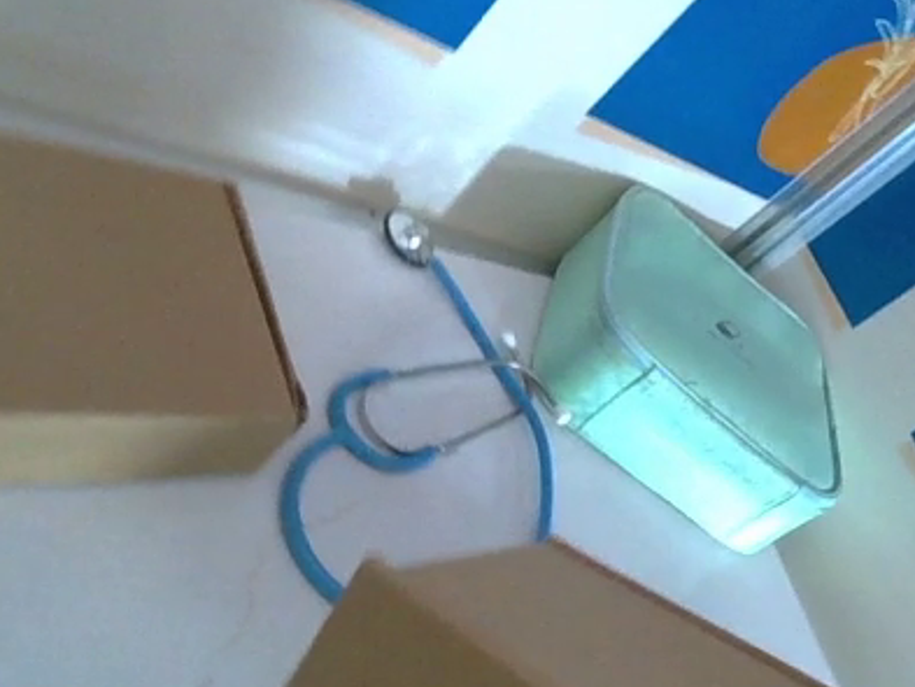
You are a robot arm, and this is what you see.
For a two-finger grasp, how wide is the mint green case at [685, 371]? (in centimetres) Write numbers in words. twenty-nine centimetres
Seen from the camera, which is farther off, the blue stethoscope at [406, 231] or the box at [87, 334]? the blue stethoscope
